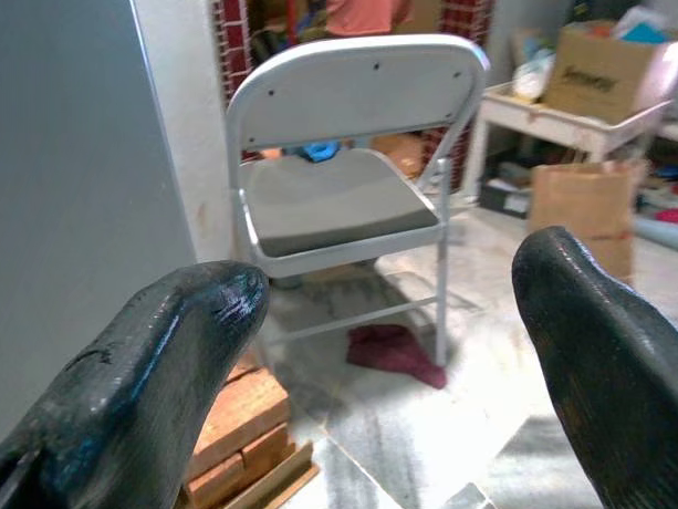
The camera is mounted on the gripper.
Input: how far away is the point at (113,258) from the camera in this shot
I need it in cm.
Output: 55.7cm
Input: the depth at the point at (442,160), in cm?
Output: 91.1cm
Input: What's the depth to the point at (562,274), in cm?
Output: 8.2cm
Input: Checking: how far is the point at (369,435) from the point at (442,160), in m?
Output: 0.596m
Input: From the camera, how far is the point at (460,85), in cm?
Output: 74.0cm
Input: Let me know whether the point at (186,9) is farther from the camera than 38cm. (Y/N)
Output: Y
